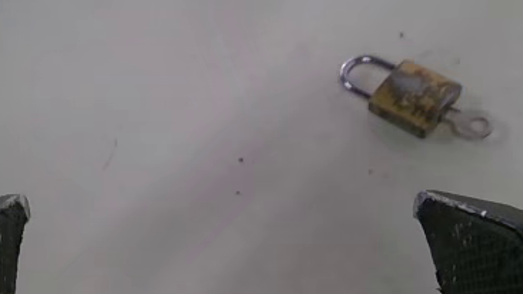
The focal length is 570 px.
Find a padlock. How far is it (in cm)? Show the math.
Location: (416, 99)
Edge pixels: (344, 65), (488, 133)
Span in pixels = sqrt((488 - 344)^2 + (133 - 65)^2) = 159 px
Physical span: about 5.6 cm
Depth = focal length * physical span / span in pixels = 570 * 5.6 / 159 = 20.1 cm
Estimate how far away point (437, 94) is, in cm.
18.8
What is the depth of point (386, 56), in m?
0.210
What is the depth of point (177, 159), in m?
0.214
